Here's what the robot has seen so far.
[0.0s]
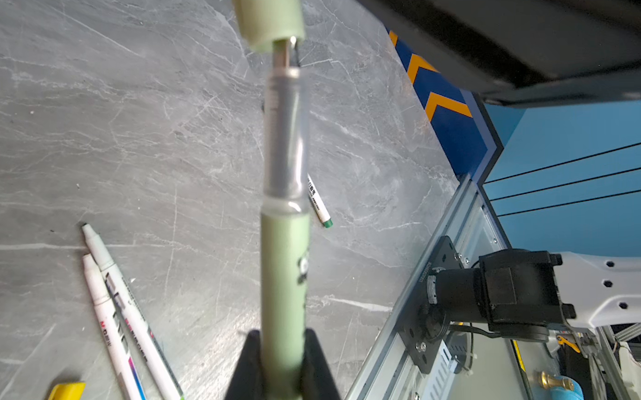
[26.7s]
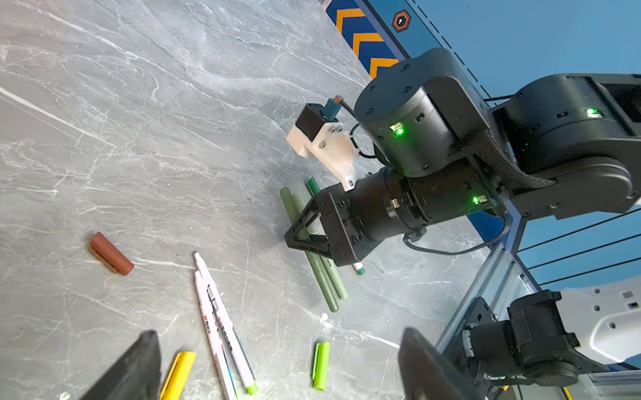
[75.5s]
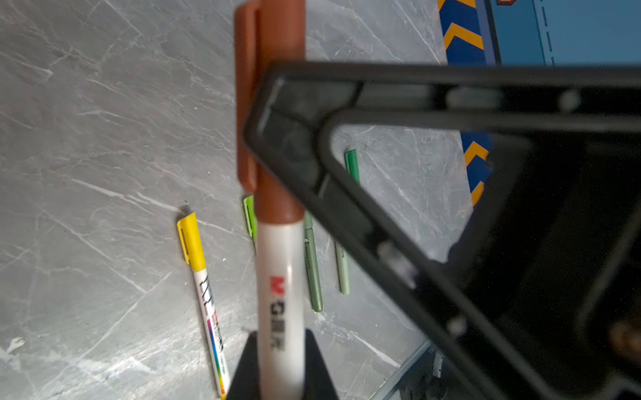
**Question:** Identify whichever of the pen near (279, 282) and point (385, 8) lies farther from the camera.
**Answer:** Point (385, 8)

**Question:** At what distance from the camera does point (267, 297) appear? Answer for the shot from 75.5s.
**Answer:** About 66 millimetres

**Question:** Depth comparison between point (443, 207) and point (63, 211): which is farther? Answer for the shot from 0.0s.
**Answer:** Point (443, 207)

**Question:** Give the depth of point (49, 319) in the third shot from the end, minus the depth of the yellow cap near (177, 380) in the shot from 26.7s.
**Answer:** -82 millimetres

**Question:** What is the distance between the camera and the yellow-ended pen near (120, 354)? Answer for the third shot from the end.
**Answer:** About 186 millimetres

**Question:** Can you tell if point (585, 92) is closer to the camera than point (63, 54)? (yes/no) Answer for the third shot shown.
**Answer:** Yes

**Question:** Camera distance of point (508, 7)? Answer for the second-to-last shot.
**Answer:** About 629 millimetres

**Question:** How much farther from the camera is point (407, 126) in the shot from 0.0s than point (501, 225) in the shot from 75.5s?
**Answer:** 469 millimetres

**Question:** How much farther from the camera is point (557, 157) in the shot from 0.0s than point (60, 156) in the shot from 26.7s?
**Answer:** 344 millimetres

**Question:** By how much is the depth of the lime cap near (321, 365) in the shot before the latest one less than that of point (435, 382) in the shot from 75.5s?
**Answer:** 137 millimetres

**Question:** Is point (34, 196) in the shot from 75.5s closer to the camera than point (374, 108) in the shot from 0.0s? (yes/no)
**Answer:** Yes

